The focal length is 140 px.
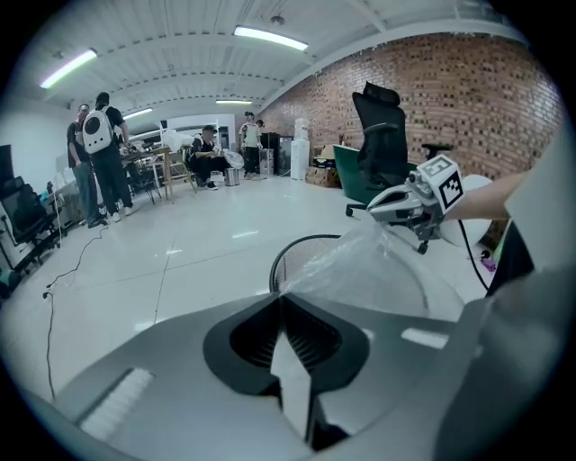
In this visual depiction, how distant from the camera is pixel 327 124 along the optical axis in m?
2.23

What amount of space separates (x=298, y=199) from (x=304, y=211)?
363 millimetres

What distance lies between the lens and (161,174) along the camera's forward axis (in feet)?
11.62

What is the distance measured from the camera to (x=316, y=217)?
3.440 ft

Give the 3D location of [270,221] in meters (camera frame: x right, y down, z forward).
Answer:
(-0.100, -0.046, 0.966)

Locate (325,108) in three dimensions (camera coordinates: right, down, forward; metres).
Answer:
(0.815, -2.389, 2.131)

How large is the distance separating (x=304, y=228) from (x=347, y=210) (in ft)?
1.49

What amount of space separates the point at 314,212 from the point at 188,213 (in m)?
1.16

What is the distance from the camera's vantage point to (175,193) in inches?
81.82

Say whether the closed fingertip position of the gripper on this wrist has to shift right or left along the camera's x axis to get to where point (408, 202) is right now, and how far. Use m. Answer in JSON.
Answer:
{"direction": "right", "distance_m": 0.222}

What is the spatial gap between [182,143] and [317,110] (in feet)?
8.71

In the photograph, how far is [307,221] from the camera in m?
0.97

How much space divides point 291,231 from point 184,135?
1782 millimetres

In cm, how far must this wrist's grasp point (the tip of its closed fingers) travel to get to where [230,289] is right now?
43.3

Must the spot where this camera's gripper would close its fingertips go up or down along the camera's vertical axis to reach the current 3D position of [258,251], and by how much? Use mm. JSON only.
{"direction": "down", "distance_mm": 61}

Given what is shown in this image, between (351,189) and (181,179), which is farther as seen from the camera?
(181,179)

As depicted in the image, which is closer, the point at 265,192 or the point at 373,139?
the point at 373,139

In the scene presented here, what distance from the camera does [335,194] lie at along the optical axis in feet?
5.70

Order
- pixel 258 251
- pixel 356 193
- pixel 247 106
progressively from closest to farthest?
pixel 258 251
pixel 356 193
pixel 247 106

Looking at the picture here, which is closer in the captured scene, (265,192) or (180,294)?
(180,294)

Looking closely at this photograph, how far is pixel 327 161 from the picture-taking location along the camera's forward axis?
201.8 cm

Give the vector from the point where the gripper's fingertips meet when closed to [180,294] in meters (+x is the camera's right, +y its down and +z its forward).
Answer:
(-0.392, 0.194, 0.292)

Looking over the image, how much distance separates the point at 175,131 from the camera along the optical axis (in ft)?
3.82

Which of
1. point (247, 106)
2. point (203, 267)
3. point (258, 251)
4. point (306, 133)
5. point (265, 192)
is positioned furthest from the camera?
point (247, 106)

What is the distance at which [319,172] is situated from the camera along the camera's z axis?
86.22 inches

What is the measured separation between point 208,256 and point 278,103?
498.3 cm

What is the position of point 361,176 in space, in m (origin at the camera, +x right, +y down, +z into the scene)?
(0.893, -0.597, 1.403)
